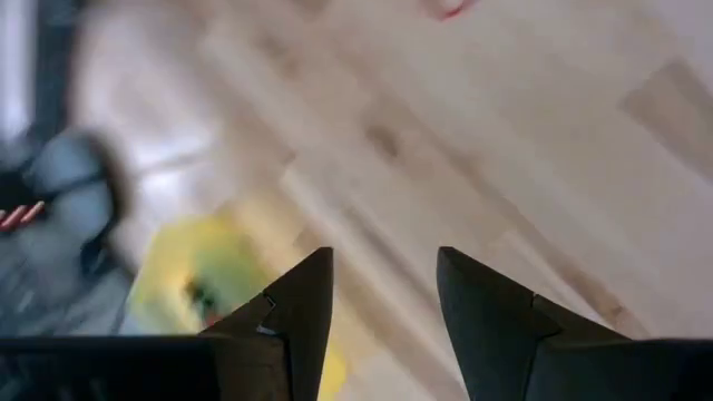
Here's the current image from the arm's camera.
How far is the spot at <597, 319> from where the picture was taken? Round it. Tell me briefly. From the lens, the spot at <597, 319> is about 0.24 metres away.
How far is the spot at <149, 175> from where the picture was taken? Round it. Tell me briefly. From the lens, the spot at <149, 175> is about 0.44 metres away.
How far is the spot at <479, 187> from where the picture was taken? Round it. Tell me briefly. From the lens, the spot at <479, 187> is about 0.25 metres away.
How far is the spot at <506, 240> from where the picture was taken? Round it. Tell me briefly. From the lens, the spot at <506, 240> is about 0.25 metres away.
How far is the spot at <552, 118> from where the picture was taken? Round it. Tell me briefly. From the lens, the spot at <552, 118> is about 0.21 metres away.
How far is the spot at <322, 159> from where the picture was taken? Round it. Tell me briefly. From the lens, the spot at <322, 159> is about 0.31 metres away.
